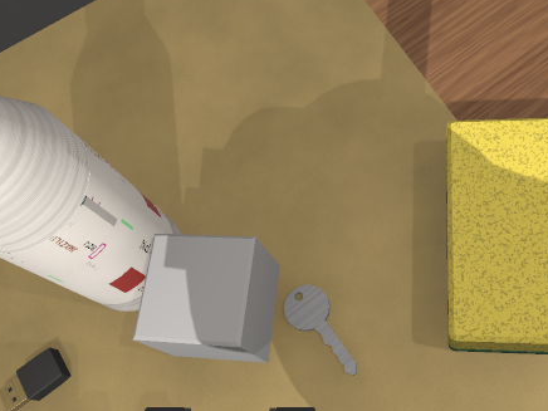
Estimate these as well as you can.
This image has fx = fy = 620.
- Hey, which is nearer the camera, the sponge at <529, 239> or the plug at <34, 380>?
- The sponge
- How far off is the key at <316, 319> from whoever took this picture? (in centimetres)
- Approx. 27.4 cm
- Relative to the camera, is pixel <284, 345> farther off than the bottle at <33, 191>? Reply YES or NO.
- YES
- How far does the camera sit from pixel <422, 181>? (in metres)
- Approx. 0.289 m
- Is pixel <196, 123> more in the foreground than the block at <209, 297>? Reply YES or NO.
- NO
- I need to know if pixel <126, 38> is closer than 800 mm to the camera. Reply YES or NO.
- YES
